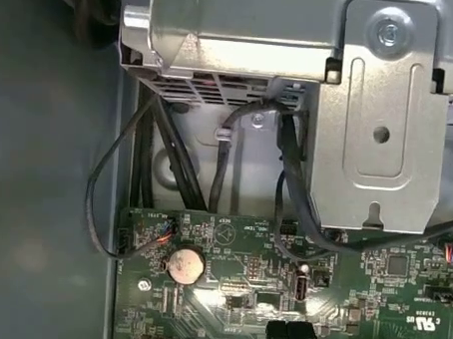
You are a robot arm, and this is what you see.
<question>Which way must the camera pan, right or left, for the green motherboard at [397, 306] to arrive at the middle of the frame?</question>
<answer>right</answer>
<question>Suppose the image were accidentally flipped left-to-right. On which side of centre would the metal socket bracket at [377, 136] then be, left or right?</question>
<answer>left</answer>
